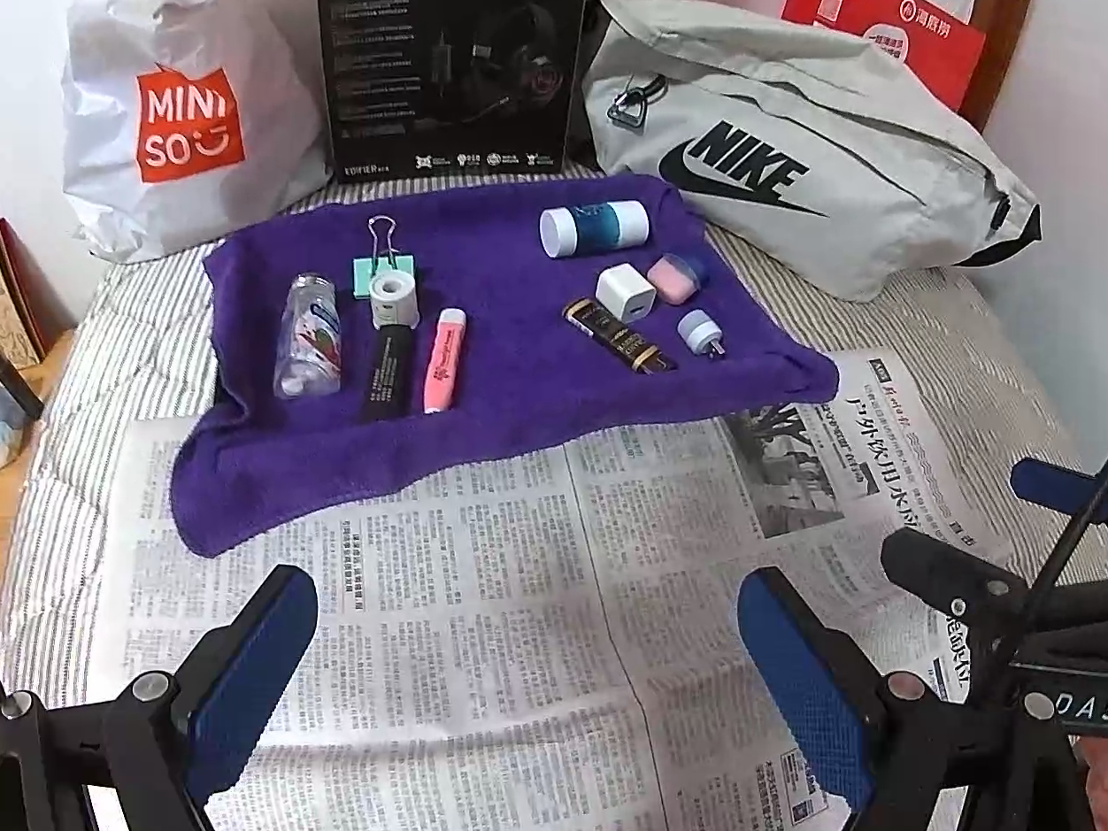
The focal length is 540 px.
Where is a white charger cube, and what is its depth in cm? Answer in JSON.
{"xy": [623, 294], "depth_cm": 32.9}
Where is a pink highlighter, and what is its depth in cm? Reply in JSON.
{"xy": [446, 360], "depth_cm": 30.3}
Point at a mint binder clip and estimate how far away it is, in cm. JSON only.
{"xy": [383, 261], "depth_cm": 34.0}
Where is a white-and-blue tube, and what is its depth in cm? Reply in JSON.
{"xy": [595, 229], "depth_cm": 36.3}
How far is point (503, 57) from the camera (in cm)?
36.3
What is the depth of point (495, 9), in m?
0.326
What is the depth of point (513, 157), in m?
0.446
